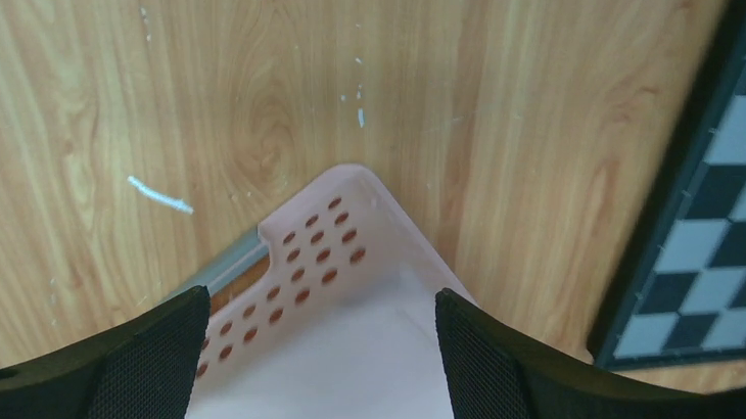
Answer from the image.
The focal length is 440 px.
Prompt: In the left-right direction, how far is the checkerboard near (x=701, y=316) from the fingers, in meters? Round it. Just the number. Positive means right.
Response: +0.26

Prompt: fingers to the pink perforated basket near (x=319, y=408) how far
Give it in meters. Round it. Just the number.
Response: 0.07

Prompt: How far from the camera would you say the checkerboard near (x=701, y=316) is, in meters? Round it. Just the number.
Response: 0.30

